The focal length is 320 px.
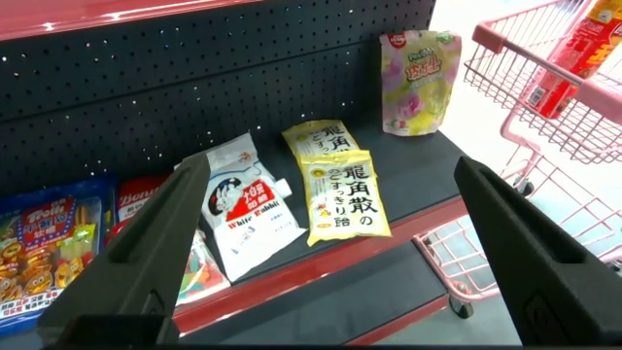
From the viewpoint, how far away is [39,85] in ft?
1.484

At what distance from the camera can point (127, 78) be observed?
0.492m

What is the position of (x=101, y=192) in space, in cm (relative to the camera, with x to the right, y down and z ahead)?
(-35.7, 1.9, 54.0)

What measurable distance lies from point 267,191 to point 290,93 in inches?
8.55

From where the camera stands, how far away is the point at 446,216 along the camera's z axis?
0.578m

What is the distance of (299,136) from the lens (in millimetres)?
648

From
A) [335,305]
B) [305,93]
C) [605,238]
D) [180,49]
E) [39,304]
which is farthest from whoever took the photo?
[605,238]

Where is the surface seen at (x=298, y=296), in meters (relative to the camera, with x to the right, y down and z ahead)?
(-0.031, 0.304, 0.843)

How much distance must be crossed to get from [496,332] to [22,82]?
1.183 metres

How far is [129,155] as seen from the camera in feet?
1.871

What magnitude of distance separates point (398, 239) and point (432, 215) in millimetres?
79

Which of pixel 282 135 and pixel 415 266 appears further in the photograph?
pixel 415 266

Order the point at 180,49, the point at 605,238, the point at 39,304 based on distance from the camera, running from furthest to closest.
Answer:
1. the point at 605,238
2. the point at 180,49
3. the point at 39,304

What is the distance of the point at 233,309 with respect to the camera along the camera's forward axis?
18.04 inches

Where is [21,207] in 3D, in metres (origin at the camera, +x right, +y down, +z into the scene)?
(-0.465, 0.042, 0.509)

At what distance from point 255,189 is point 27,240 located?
34.1cm

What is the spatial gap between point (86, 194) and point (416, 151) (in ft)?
2.005

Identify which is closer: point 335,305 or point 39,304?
point 39,304

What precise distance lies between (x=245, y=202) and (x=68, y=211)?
0.283m

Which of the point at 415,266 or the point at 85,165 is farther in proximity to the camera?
the point at 415,266

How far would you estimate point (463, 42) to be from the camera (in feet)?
2.027

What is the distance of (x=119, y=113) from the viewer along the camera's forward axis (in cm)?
51.8

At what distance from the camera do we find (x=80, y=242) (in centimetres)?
47.0
